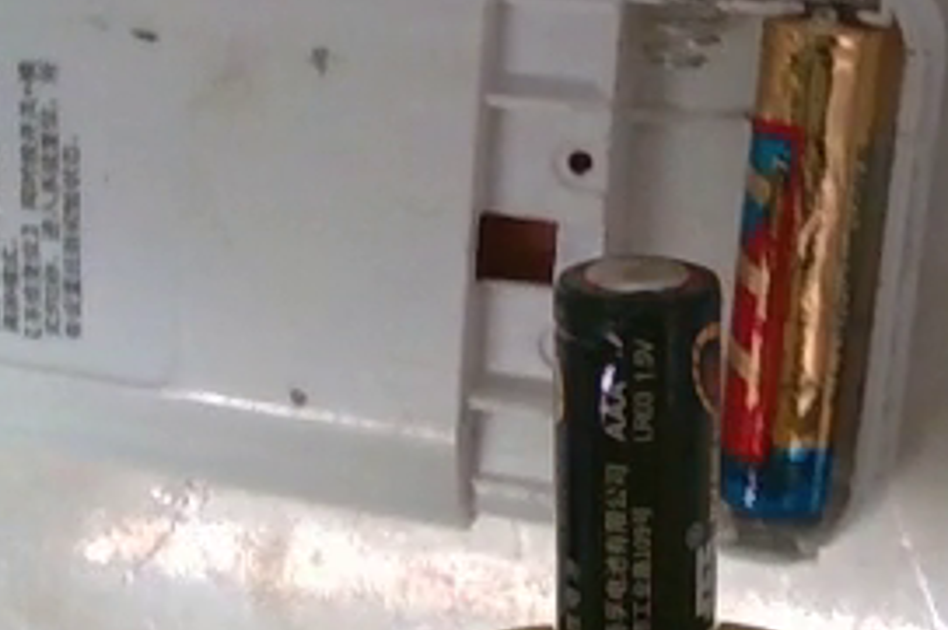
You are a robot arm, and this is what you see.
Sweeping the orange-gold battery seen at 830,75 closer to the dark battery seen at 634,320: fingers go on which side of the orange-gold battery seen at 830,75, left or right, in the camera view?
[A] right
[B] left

A

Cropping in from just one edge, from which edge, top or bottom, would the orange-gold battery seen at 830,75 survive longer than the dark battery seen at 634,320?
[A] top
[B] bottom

B

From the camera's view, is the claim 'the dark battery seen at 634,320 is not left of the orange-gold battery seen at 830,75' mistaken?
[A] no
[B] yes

B

